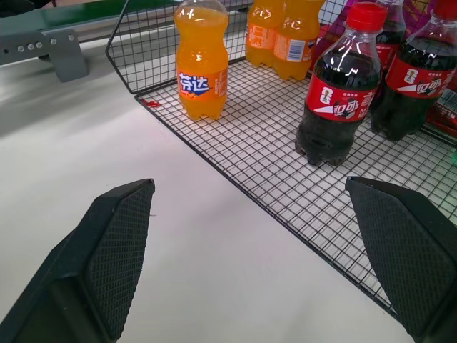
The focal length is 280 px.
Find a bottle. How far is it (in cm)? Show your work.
Position in the image: (201, 60)
Opposite edges: (176, 60), (228, 60)
Size in the image = 228 - 176 = 52 px
Physical size ≈ 5.9 cm
Distance from the camera = focal length · physical size / size in the image = 280 · 5.9 / 52 = 31.8 cm
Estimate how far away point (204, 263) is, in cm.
22.8
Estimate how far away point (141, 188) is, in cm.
9.2
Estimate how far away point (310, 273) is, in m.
0.229
